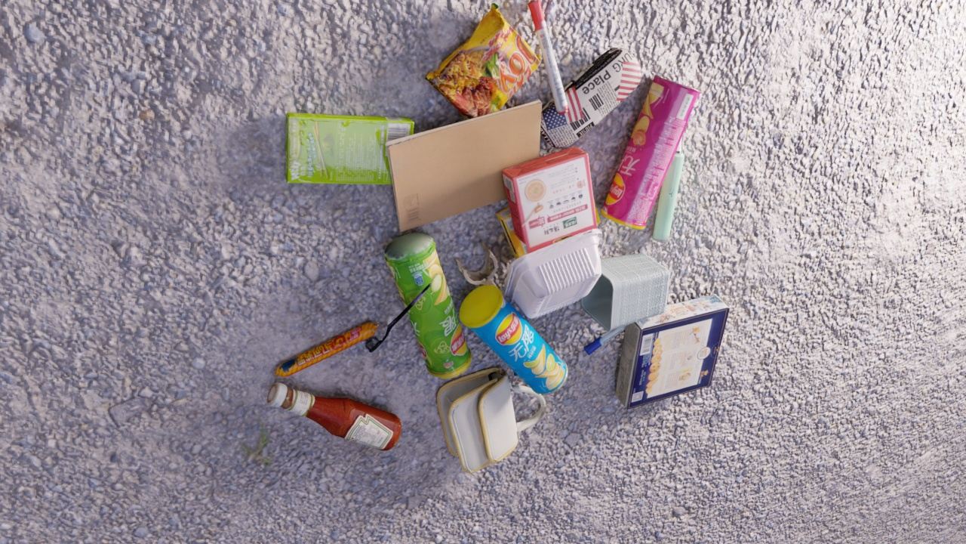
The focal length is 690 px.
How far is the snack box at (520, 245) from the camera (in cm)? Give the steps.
Edge pixels: (508, 245), (597, 208)
Actual size ≈ 14.1 cm
Apparent size = √((597 - 508)² + (245 - 208)²) = 96 px
Depth = focal length × actual size / apparent size = 690 × 14.1 / 96 = 101.3 cm
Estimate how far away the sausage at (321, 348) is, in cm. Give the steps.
Edge pixels: (274, 374), (377, 325)
Actual size ≈ 16.3 cm
Apparent size = √((377 - 274)² + (374 - 325)²) = 114 px
Depth = focal length × actual size / apparent size = 690 × 16.3 / 114 = 98.7 cm
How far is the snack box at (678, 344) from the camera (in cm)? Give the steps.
Edge pixels: (620, 349), (720, 349)
Actual size ≈ 17.3 cm
Apparent size = 720 - 620 = 100 px
Depth = focal length × actual size / apparent size = 690 × 17.3 / 100 = 119.4 cm
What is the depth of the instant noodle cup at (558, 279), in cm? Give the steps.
Edge pixels: (504, 295), (600, 257)
Actual size ≈ 14.7 cm
Apparent size = √((600 - 504)² + (295 - 257)²) = 103 px
Depth = focal length × actual size / apparent size = 690 × 14.7 / 103 = 98.5 cm
